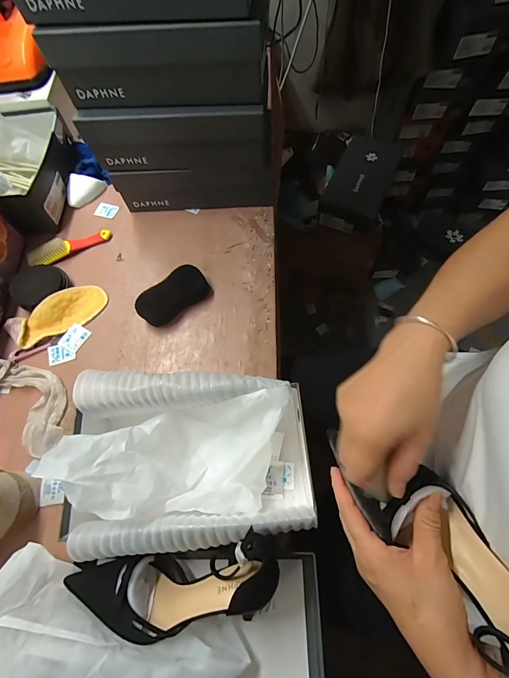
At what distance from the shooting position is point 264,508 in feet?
1.43

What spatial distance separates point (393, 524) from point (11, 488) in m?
0.47

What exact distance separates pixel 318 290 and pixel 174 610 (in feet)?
3.72

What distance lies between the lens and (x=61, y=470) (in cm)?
34.9

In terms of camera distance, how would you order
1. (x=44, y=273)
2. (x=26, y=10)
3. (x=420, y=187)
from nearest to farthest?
(x=26, y=10) < (x=44, y=273) < (x=420, y=187)

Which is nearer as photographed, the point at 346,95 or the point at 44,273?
the point at 44,273

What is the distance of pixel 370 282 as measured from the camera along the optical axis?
134.3 centimetres

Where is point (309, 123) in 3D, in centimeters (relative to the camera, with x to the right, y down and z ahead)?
(18.2, -71.7, 107.7)

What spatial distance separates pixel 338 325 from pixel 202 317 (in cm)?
84.4

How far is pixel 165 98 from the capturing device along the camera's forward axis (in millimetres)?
485

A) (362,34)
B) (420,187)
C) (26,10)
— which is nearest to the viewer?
(26,10)

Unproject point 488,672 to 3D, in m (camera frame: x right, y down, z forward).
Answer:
(0.165, 0.235, 0.229)

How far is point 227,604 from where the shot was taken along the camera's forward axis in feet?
1.17

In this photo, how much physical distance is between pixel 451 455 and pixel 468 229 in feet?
4.58

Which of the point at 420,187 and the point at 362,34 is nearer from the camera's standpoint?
the point at 362,34

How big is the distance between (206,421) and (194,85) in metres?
0.48

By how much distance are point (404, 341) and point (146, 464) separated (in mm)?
318

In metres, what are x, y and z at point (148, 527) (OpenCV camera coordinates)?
(-0.119, 0.213, 0.366)

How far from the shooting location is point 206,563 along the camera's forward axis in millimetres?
427

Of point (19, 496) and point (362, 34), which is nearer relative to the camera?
point (19, 496)

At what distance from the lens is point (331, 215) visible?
91.9 centimetres

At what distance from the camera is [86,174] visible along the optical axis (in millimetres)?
680

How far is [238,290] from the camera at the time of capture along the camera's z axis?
59.1 centimetres
